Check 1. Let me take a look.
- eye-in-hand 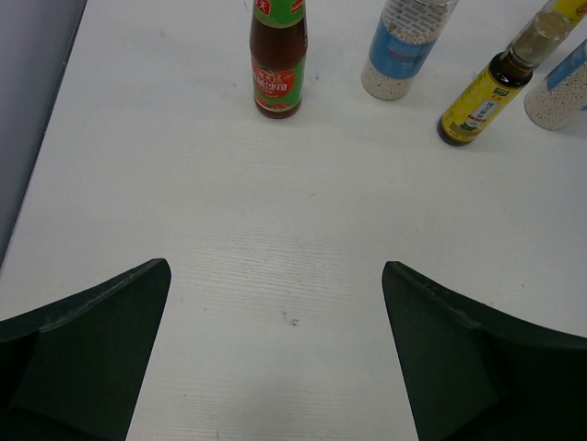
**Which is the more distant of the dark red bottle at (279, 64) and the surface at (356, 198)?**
surface at (356, 198)

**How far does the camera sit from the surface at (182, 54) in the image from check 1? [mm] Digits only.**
414

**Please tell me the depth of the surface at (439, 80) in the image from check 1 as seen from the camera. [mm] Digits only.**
420

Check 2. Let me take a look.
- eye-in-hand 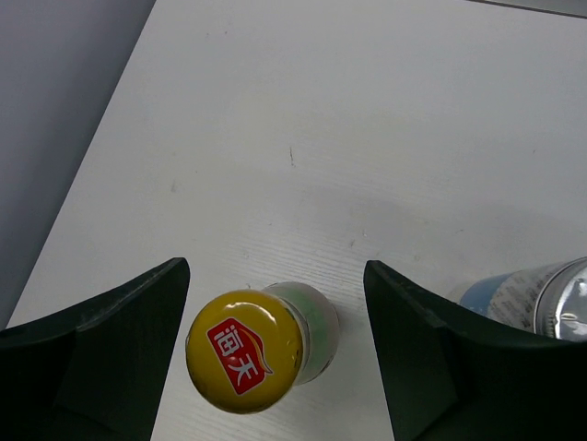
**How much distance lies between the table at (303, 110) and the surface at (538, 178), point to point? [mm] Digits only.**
200

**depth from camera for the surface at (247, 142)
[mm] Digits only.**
321

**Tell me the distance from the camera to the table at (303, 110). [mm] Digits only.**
323

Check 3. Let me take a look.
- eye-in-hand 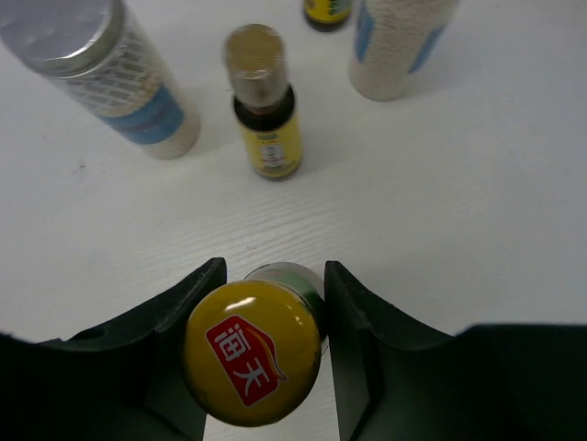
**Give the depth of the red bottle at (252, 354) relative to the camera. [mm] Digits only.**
81

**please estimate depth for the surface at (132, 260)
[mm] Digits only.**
294

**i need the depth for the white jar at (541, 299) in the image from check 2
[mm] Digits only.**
137

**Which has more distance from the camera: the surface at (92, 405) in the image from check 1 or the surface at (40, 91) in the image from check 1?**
surface at (40, 91) in the image from check 1

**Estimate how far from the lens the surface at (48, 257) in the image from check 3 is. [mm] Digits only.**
295

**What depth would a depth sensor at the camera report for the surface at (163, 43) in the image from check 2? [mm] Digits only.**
362

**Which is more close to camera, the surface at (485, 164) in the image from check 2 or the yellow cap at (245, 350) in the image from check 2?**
yellow cap at (245, 350) in the image from check 2

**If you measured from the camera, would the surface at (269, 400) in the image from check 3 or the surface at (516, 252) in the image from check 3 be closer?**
surface at (269, 400) in the image from check 3

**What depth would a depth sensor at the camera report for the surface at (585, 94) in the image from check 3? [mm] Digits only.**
312

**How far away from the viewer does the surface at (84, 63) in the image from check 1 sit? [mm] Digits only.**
405

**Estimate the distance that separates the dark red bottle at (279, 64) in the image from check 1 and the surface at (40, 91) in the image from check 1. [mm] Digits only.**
297

